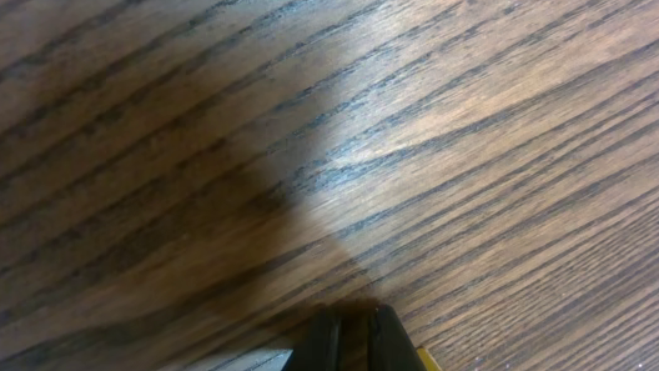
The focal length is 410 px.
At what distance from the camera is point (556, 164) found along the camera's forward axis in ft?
0.330

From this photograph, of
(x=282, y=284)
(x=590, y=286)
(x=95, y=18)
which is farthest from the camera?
(x=590, y=286)

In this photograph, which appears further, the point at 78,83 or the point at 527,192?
the point at 527,192

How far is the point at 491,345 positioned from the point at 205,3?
0.111 m

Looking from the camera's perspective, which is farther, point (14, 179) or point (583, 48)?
point (583, 48)

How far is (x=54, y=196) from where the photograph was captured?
7.5 centimetres

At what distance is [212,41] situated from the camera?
7.4 centimetres

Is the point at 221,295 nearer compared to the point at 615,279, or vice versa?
the point at 221,295

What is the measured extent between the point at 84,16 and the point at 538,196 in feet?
0.344

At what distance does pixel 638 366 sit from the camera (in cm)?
13.5

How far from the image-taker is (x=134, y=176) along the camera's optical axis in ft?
0.252

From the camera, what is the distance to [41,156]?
0.072 metres

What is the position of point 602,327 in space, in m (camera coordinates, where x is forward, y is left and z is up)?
(0.124, -0.087, -0.045)

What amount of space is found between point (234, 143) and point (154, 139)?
1.4 centimetres

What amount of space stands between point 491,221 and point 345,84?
52 mm

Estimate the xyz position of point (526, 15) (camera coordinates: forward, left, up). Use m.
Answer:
(0.087, -0.043, 0.037)

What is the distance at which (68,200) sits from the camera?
0.075m

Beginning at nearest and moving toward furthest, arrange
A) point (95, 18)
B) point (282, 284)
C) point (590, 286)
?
point (95, 18)
point (282, 284)
point (590, 286)

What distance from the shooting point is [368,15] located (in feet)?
0.258

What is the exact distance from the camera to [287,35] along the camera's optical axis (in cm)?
7.6

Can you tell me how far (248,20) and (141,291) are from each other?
5.7cm

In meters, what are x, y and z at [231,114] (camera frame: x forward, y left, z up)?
(0.078, 0.019, 0.014)

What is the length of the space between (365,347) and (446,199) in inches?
1.68
